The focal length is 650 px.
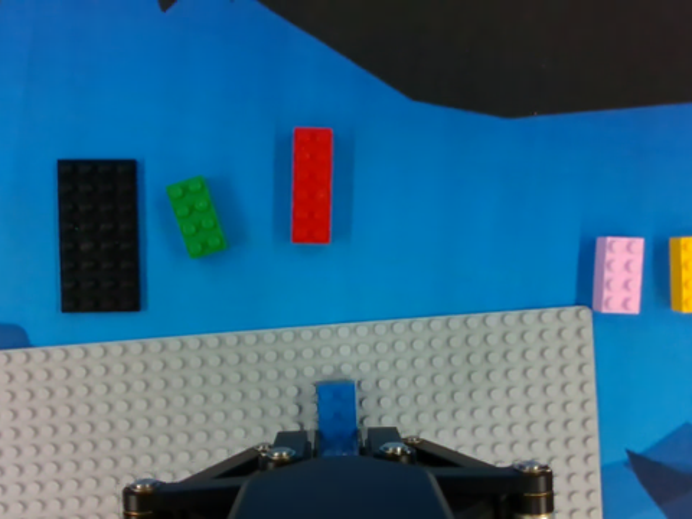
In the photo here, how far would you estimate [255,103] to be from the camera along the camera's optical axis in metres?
0.279

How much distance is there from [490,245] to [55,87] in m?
0.197

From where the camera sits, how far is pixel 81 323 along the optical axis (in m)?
0.278

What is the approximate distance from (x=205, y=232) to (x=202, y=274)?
0.020m

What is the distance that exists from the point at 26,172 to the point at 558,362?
9.53 inches

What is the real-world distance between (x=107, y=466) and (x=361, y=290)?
5.19 inches

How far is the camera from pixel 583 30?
0.927 ft

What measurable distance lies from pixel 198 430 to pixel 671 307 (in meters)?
0.213

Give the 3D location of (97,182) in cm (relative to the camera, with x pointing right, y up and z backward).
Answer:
(-10.4, 3.2, -27.5)

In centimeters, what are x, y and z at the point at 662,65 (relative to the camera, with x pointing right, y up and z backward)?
(13.7, 8.4, -28.4)

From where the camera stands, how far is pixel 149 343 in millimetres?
279

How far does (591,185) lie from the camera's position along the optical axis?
0.285 metres

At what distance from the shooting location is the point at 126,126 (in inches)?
10.90

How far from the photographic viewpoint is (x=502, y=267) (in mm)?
284

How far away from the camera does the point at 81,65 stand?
276mm

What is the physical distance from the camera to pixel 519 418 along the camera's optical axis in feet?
0.936

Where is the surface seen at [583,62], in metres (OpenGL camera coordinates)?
(0.102, 0.085, -0.283)

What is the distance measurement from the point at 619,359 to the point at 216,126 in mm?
203
